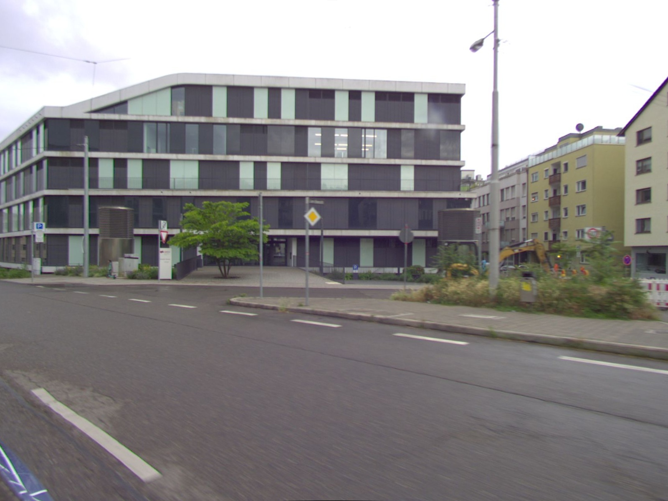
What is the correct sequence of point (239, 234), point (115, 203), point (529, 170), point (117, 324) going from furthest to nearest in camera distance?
1. point (529, 170)
2. point (115, 203)
3. point (239, 234)
4. point (117, 324)

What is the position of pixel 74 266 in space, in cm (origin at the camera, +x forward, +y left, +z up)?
(4030, 2505, -153)

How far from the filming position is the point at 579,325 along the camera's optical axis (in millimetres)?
9606

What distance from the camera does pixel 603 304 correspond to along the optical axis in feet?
36.7

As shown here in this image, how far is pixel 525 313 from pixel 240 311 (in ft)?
28.6

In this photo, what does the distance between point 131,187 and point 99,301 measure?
1031 inches

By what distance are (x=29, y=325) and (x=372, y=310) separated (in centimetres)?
901

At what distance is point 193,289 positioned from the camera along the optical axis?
24.8 m

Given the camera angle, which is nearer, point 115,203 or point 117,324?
point 117,324

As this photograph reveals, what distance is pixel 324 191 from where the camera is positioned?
42026 millimetres

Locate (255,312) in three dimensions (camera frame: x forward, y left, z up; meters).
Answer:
(13.07, 2.44, -1.88)

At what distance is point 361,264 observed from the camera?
42143mm

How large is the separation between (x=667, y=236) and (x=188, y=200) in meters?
43.5

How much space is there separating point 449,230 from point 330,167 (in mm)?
14664

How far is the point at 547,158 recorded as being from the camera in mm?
55100

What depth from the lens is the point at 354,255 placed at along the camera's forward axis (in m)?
42.2

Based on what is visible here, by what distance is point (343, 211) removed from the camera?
131 ft

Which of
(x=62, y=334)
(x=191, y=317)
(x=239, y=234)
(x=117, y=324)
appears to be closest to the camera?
(x=62, y=334)

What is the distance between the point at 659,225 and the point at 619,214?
9.85 m

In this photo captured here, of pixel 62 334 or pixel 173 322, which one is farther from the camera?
pixel 173 322

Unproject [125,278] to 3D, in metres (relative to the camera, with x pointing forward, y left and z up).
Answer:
(29.07, 14.56, -1.91)

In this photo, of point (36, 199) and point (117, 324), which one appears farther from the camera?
point (36, 199)

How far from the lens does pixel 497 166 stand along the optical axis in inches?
523
